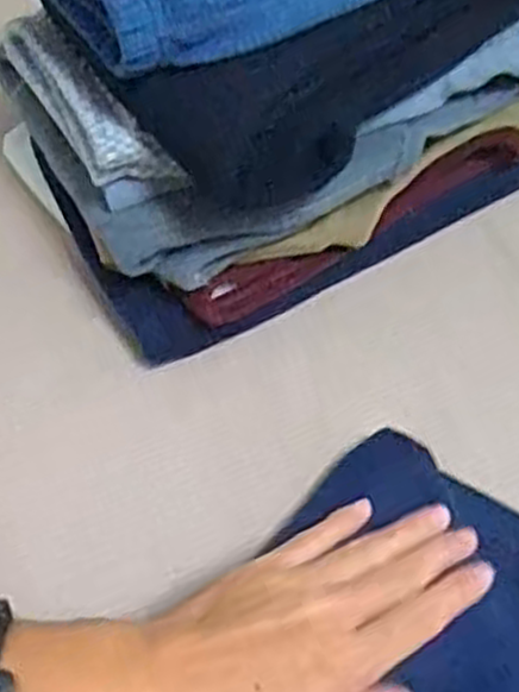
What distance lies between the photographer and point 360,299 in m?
0.579

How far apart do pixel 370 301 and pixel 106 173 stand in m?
0.184

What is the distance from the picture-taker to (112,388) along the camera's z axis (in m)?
0.569

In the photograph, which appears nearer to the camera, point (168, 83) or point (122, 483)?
point (168, 83)

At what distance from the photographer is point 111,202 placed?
0.505 meters

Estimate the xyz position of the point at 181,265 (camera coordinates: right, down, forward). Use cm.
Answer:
(-4.3, -4.4, 51.6)

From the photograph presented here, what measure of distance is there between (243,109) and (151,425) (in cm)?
19.8

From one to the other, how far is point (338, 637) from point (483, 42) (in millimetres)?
331

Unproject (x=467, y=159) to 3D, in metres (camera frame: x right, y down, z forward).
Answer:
(0.128, -0.115, 0.576)

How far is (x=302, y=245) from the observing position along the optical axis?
0.542m

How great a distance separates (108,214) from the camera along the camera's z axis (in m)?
0.514

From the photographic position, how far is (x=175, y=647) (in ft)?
1.259

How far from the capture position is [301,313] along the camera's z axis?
578 millimetres

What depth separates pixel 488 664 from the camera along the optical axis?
456 mm

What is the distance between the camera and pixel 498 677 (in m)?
0.454

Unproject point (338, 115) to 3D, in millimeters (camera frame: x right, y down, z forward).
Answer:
(41, -118, 478)

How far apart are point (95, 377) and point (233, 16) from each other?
24.2cm

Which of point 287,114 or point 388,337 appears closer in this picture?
point 287,114

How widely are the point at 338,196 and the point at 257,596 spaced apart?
223 millimetres

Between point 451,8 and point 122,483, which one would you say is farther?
point 122,483

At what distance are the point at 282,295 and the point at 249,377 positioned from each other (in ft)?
0.174
